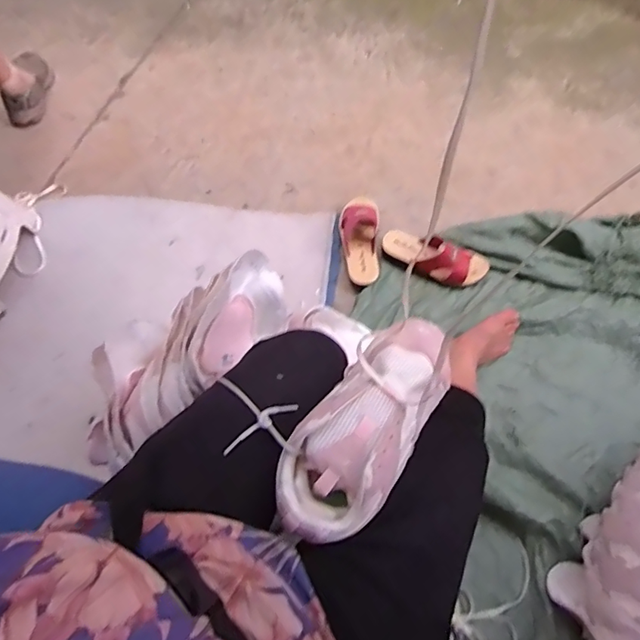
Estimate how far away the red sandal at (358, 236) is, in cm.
103.2
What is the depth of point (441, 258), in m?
0.99
